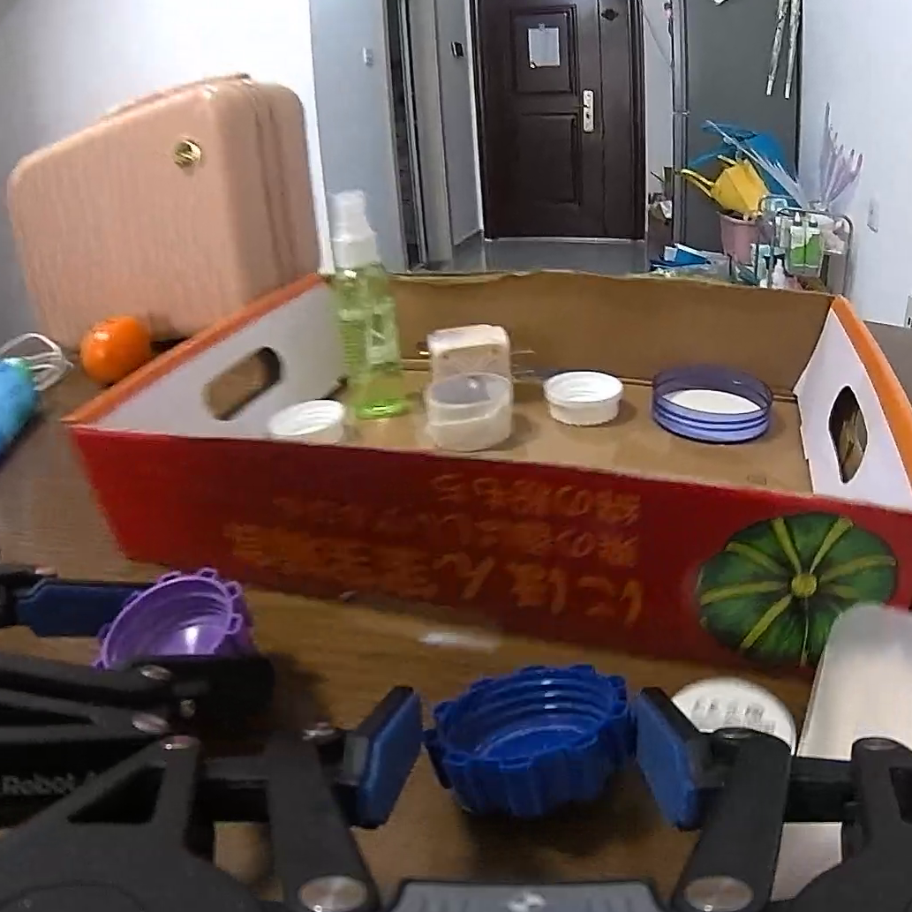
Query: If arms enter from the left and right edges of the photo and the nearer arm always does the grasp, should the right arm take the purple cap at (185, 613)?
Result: no
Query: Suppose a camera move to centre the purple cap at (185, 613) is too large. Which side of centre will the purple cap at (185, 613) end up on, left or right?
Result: right
